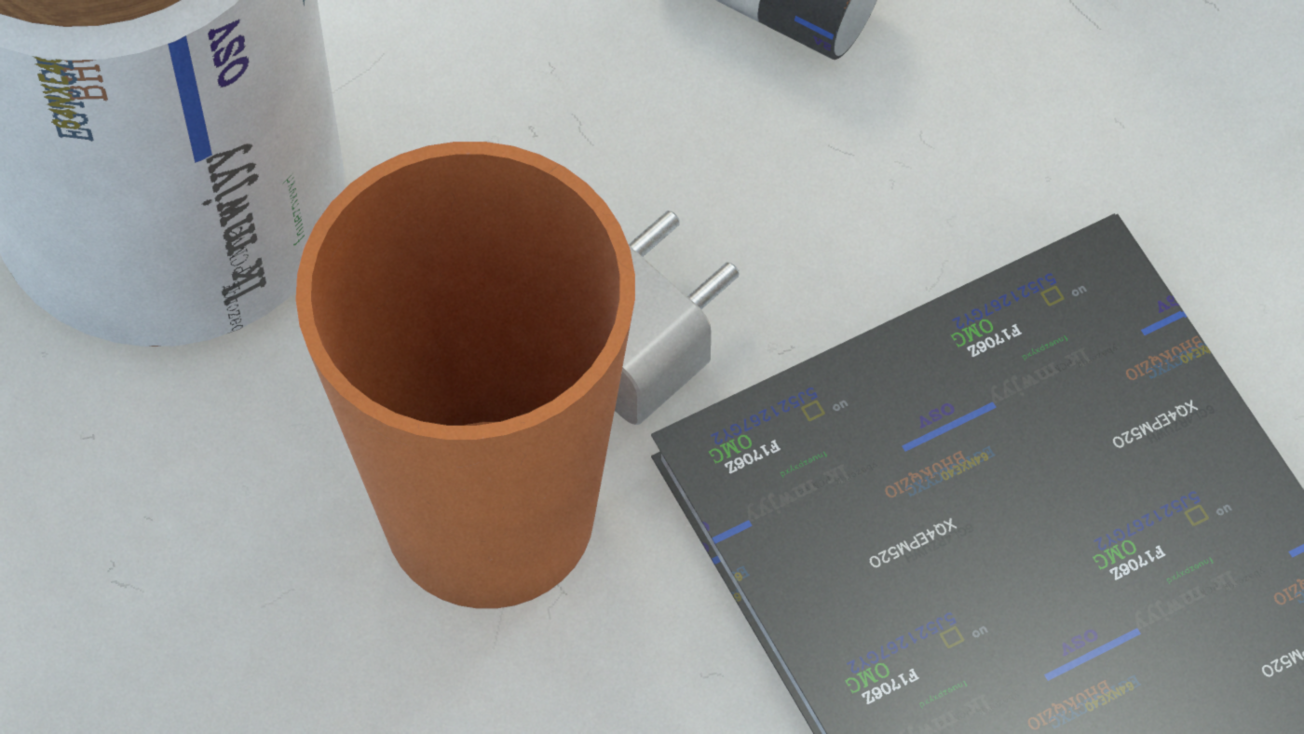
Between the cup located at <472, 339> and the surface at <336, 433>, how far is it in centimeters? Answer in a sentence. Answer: The 3D distance between the surface at <336, 433> and the cup located at <472, 339> comes to 5.0 cm.
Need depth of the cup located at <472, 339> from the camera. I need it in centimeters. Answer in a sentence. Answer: The cup located at <472, 339> lies at roughly 79.8 cm from the camera.
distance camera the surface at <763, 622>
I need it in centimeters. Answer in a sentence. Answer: The surface at <763, 622> is at a depth of 79.6 cm.
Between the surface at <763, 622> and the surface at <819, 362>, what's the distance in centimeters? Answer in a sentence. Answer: A straight line from the surface at <763, 622> to the surface at <819, 362> would be 6.5 cm long.
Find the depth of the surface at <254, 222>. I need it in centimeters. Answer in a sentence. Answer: Relative to the camera, the surface at <254, 222> sits at a depth of 80.2 cm.
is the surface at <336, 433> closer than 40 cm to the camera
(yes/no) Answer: No
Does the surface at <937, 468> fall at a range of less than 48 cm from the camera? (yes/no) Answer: No
